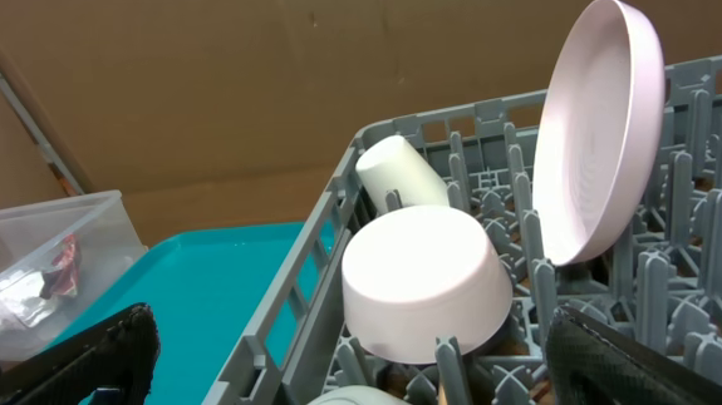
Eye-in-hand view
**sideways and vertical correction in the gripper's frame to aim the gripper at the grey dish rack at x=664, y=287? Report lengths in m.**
Right: 0.160 m and down: 0.066 m.

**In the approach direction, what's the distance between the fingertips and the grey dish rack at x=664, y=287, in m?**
Approx. 0.094 m.

